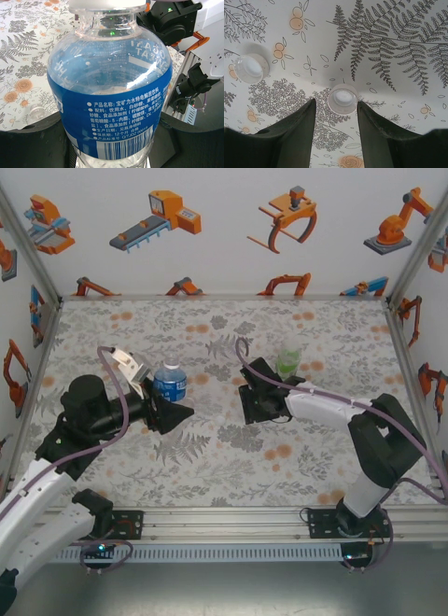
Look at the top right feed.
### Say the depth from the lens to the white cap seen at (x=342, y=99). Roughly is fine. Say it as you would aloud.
Seventeen centimetres

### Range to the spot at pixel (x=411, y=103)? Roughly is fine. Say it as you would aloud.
Sixteen centimetres

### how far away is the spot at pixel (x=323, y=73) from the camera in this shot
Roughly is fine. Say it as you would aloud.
Sixteen centimetres

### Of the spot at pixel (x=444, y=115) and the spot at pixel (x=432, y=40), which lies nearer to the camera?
The spot at pixel (x=432, y=40)

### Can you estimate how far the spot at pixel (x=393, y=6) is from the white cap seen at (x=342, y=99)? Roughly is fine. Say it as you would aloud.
Ten centimetres

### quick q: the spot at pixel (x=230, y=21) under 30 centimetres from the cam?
Yep

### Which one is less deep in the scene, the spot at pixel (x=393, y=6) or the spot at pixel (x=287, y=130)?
The spot at pixel (x=287, y=130)

